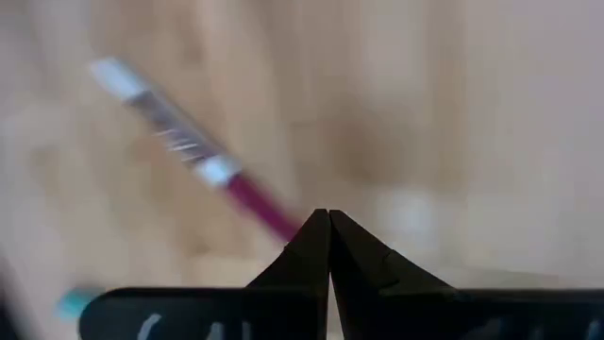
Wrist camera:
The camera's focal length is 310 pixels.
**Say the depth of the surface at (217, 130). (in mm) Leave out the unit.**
145

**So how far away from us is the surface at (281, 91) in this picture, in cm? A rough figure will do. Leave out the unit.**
12

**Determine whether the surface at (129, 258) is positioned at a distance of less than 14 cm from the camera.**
No.

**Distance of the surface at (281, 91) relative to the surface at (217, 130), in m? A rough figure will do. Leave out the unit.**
0.04

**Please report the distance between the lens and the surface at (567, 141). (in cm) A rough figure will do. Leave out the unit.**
9

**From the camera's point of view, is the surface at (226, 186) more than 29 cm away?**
No.

